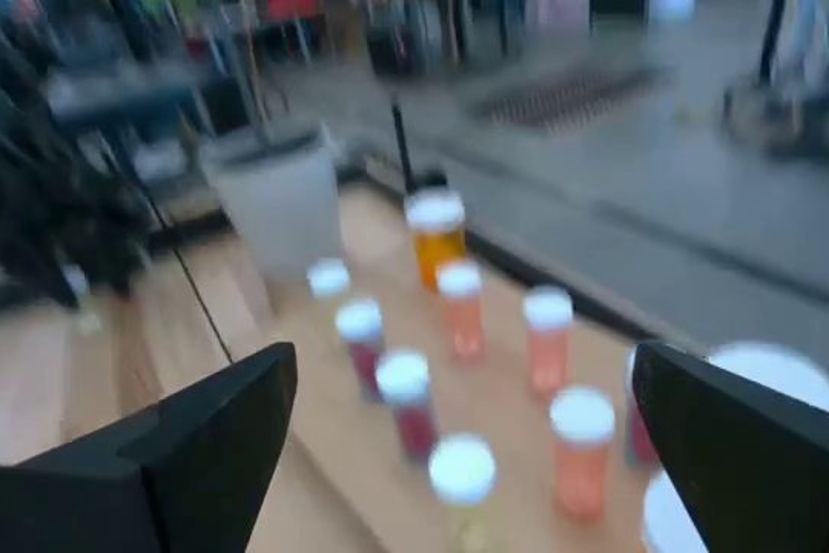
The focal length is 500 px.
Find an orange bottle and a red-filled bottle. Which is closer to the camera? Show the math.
Orange bottle: pixel (581, 409), depth ≈ 21.6 cm
Red-filled bottle: pixel (404, 367), depth ≈ 25.2 cm
Compare the depths: 21.6 < 25.2
Answer: orange bottle
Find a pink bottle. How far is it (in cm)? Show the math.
Location: (458, 277)
Edge pixels: (445, 316), (481, 308)
Apparent size = √((481 - 445)² + (316 - 308)²) = 37 px
Physical size ≈ 2.4 cm
Distance from the camera = focal length · physical size / apparent size = 500 · 2.4 / 37 = 32.4 cm
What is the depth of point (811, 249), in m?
1.84
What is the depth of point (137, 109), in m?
0.97
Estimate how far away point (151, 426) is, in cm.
6.8
